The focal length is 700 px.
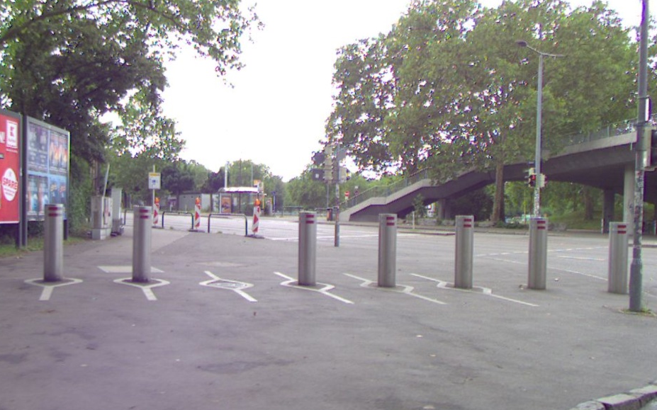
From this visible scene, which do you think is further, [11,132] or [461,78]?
[461,78]

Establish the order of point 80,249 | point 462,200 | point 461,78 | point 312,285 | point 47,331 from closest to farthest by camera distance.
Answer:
point 47,331
point 312,285
point 80,249
point 461,78
point 462,200

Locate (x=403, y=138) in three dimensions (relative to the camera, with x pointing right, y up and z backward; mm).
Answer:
(4925, 4387, -50318)

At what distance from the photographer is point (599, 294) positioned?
13469 millimetres

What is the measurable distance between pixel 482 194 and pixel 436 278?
4906 centimetres

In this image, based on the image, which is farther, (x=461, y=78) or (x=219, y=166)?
(x=219, y=166)

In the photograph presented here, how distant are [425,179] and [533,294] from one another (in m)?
44.6

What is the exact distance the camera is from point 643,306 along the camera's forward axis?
466 inches

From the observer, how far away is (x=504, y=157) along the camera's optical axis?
52.2 meters

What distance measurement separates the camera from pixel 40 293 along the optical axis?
9.62 meters

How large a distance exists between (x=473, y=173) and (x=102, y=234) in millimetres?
37227

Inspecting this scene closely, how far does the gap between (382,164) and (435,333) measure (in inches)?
2403

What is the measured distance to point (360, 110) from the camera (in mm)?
65592

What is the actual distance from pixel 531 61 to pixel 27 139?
37.9 metres

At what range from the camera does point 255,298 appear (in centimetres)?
1011

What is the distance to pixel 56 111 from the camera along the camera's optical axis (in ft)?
85.6

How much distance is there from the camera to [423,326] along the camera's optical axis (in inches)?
343

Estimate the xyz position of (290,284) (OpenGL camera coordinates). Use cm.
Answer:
(-67, -133, -1229)

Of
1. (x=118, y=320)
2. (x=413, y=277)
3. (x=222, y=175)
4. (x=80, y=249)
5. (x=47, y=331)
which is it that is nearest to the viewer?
(x=47, y=331)

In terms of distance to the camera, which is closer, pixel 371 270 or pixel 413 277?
pixel 413 277

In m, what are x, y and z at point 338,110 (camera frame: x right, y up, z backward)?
(0.66, 8.13, -64.41)

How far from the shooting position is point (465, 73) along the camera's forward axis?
49344mm

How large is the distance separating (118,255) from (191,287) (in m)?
5.93
